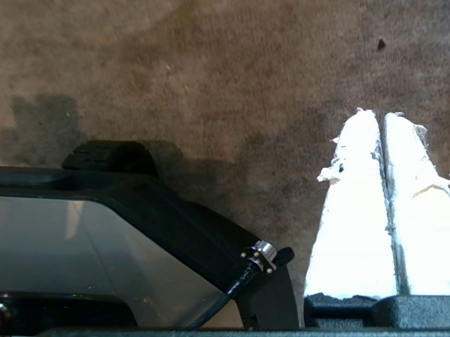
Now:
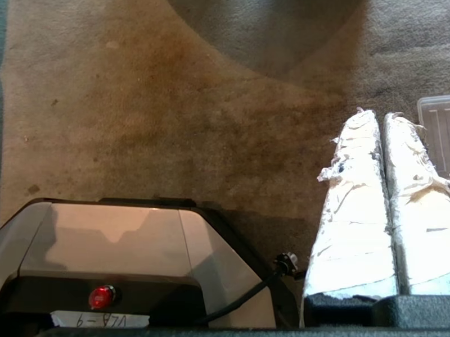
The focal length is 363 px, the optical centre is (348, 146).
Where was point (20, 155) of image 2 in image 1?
out of view
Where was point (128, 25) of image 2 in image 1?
out of view
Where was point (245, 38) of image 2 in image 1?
out of view
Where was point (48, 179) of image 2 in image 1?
out of view
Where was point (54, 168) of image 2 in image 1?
out of view
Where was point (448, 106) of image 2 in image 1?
out of view
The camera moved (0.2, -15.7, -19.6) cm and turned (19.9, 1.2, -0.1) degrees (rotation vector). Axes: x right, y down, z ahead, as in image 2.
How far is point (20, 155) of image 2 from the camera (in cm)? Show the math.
Same point in image 1: out of view, so can't triangulate
Depth ≈ 74.5 cm
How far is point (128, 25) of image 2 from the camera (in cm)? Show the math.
Same point in image 1: out of view, so can't triangulate
Depth ≈ 78.4 cm
